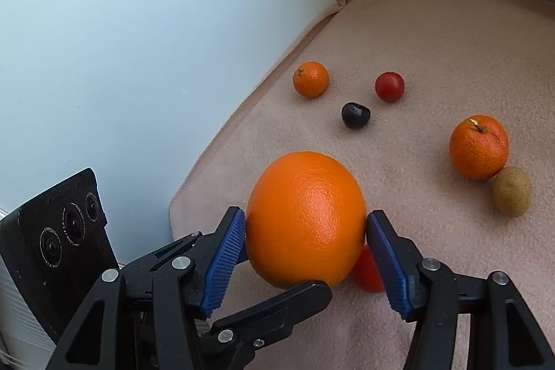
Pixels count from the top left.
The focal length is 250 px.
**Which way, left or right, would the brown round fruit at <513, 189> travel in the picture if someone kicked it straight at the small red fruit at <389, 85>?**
left

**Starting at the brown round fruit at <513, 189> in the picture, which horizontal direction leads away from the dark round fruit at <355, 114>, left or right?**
right

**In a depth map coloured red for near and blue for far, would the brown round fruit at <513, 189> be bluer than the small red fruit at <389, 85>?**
no

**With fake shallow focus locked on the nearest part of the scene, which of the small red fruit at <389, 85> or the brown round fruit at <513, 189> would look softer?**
the small red fruit

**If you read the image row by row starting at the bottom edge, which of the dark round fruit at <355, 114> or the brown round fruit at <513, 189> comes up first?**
the brown round fruit

